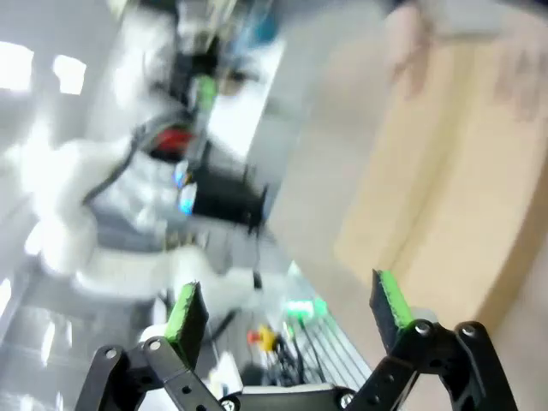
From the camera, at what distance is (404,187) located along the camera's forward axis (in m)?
0.367

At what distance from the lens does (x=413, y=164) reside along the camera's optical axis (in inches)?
14.20

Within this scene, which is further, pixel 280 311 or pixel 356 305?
pixel 280 311

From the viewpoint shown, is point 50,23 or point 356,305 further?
point 50,23

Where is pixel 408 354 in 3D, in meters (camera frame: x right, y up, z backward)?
(0.044, -0.046, -0.088)

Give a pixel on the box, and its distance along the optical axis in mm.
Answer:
[445, 205], 306 mm

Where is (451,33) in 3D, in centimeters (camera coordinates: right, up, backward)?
(30.9, 31.1, -42.0)

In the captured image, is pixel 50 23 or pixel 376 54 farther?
pixel 50 23

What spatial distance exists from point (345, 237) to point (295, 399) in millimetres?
378

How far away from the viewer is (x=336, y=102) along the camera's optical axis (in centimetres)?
74.1

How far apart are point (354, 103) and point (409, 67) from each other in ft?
0.923

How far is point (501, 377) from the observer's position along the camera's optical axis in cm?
6.6

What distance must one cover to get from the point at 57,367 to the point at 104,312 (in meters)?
0.983

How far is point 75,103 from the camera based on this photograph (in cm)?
324.2

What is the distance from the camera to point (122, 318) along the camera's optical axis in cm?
330.5

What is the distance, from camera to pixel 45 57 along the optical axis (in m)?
2.403

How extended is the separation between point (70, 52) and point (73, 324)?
3136 millimetres

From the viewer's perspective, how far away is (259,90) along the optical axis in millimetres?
1389
